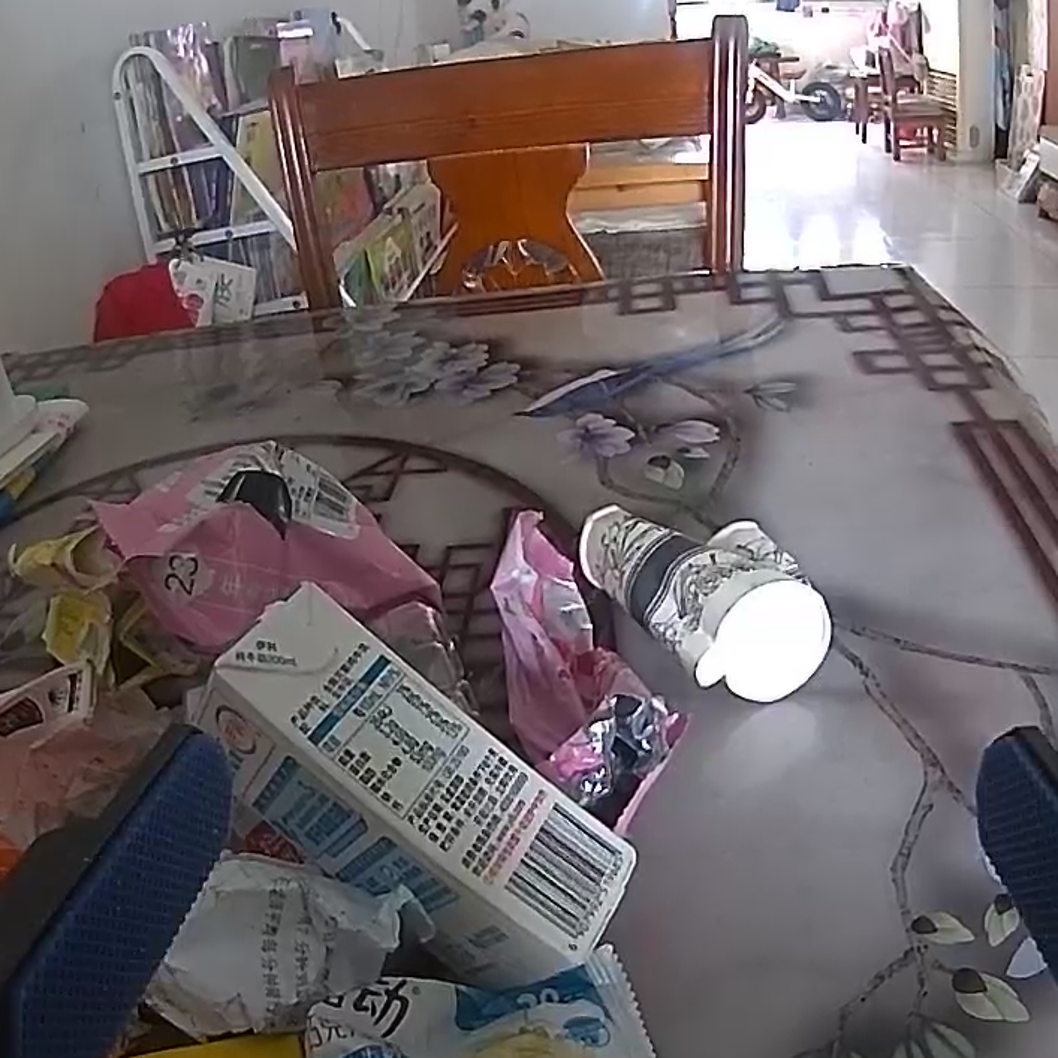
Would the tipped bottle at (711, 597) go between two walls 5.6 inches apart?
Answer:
Yes.
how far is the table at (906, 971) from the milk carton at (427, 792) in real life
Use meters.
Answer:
0.141 meters.
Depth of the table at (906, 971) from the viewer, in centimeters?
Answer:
21.9 centimeters.
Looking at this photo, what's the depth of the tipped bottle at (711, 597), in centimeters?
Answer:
30.0 centimeters.
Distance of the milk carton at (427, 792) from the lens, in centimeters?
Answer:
20.3 centimeters.
